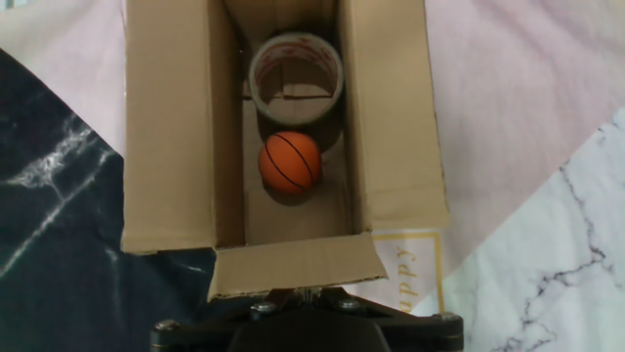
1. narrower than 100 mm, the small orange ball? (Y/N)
Y.
